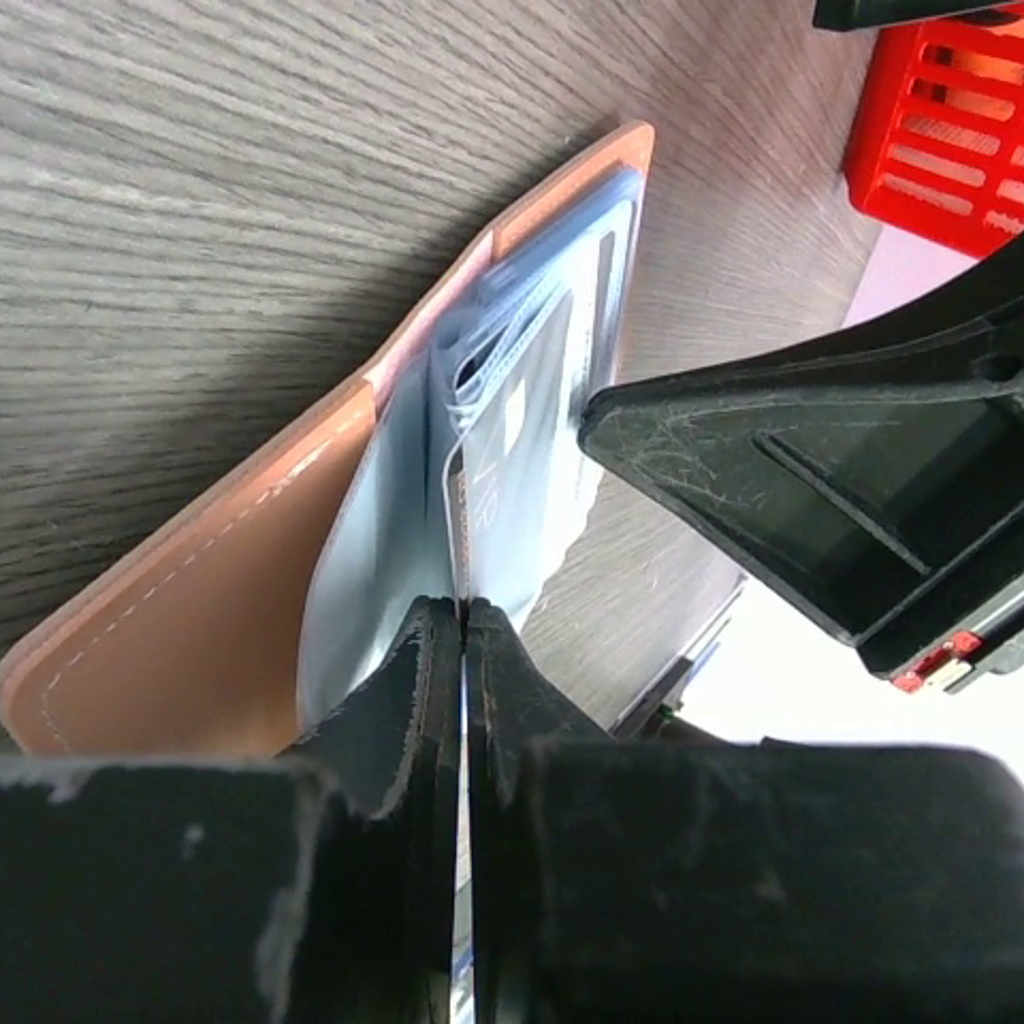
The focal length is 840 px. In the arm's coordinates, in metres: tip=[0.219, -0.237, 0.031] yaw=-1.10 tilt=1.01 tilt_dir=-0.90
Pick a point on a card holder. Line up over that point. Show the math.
Card holder: at (169, 660)
Where the gripper would land: (420, 600)
Gap right in the picture ≈ -0.047 m
Gap up in the picture ≈ 0.027 m, after correcting for the viewing angle (in raw pixels, the point is below the landing spot)
Picture right, in the arm's axes = (cos(yaw), sin(yaw)) = (cos(-1.10), sin(-1.10)) = (0.454, -0.891)
Picture up, in the arm's axes = (-sin(yaw), cos(yaw)) = (0.891, 0.454)
Move = gap right × picture right + gap up × picture up = -0.047 × (0.454, -0.891) + 0.027 × (0.891, 0.454) = (0.003, 0.054) m
Target = tip + move = (0.219, -0.237) + (0.003, 0.054) = (0.222, -0.183) m
Length of the move = √(0.003² + 0.054²) = 0.054 m
Lined up to begin with (within 0.02 m)? 0.054 ≥ 0.02, so no
